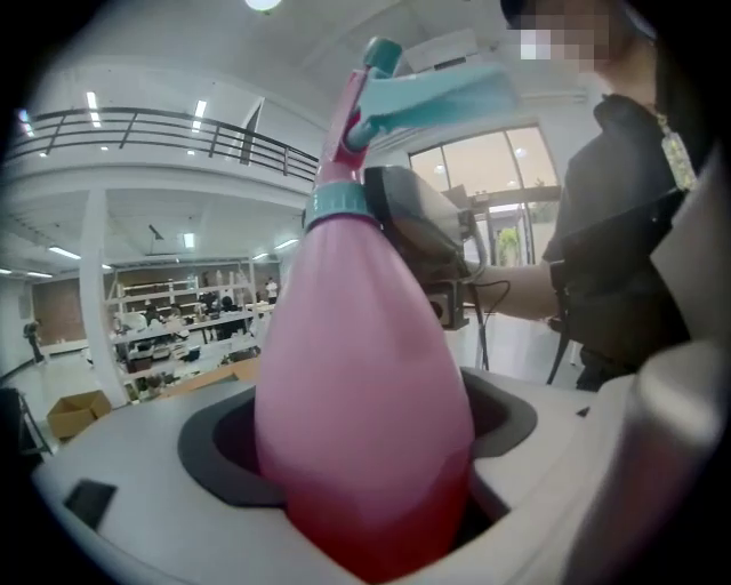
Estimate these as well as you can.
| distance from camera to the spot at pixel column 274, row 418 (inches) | 1.7 |
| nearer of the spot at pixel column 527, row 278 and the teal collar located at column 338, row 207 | teal collar located at column 338, row 207 |
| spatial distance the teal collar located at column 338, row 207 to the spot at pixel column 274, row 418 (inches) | 3.2 |
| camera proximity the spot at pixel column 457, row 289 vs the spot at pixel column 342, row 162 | spot at pixel column 342, row 162 |
